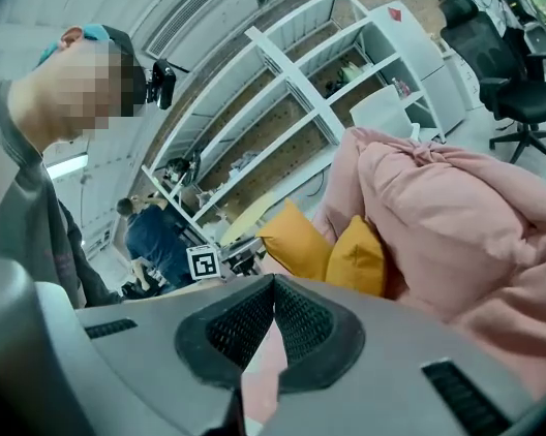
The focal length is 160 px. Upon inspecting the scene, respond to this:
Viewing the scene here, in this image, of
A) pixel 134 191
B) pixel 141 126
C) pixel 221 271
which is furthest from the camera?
pixel 134 191

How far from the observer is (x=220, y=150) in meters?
1.837

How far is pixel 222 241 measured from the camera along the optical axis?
1.239 meters

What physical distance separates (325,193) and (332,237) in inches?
6.49

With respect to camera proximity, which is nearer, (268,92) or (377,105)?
(377,105)

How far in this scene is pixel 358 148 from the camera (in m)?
0.372

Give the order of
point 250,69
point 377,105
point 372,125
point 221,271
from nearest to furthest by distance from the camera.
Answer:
point 221,271, point 377,105, point 372,125, point 250,69

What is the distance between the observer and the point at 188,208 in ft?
8.213

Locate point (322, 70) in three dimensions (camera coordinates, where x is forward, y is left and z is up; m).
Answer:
(1.342, -0.587, 1.745)

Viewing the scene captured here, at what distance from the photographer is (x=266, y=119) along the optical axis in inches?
69.60

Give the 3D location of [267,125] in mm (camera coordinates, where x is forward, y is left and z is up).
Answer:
(1807, 79, 1191)

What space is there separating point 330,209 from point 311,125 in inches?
65.99

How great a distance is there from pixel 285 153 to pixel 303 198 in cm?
69.1

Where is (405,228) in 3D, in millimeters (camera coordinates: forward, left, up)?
(176, -181, -19)

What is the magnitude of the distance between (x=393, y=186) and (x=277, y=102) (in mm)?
2014

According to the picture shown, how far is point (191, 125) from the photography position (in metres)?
1.525

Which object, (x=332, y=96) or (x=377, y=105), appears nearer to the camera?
(x=377, y=105)

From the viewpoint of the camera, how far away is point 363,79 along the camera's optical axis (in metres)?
0.911

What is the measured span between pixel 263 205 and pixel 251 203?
1.201 metres

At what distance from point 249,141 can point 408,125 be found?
70.18 inches

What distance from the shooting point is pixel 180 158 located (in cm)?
166.5

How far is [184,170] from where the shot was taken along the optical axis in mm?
1666

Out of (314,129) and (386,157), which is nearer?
(386,157)
